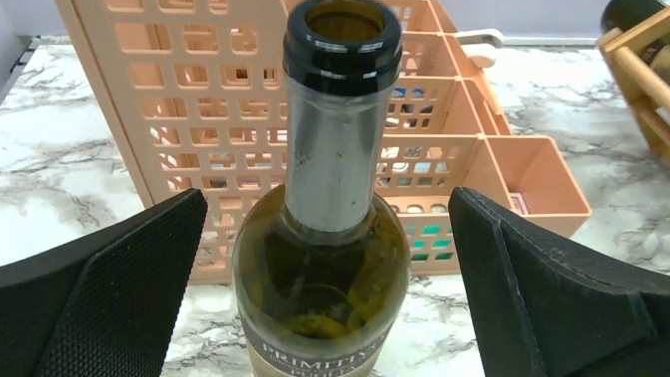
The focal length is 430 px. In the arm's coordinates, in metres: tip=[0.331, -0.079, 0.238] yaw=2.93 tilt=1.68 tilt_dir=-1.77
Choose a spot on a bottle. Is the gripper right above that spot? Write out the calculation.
Bottle: pixel (334, 127)
Where the gripper would land: (326, 197)
Error right in the image ≈ -0.001 m
Error up in the image ≈ -0.016 m, after correcting for the viewing angle (in raw pixels, the point is above the landing spot)
Image right, in the arm's axes = (cos(yaw), sin(yaw)) = (cos(2.93), sin(2.93)) = (-0.978, 0.210)
Image up, in the arm's axes = (-sin(yaw), cos(yaw)) = (-0.210, -0.978)
Move = error right × image right + error up × image up = -0.001 × (-0.978, 0.210) + (-0.016) × (-0.210, -0.978) = (0.004, 0.015) m
New position = tip + move = (0.331, -0.079) + (0.004, 0.015) = (0.335, -0.064) m
Distance to move = √(0.004² + 0.015²) = 0.016 m
Lined up (within 0.02 m)? 0.016 < 0.02, so yes
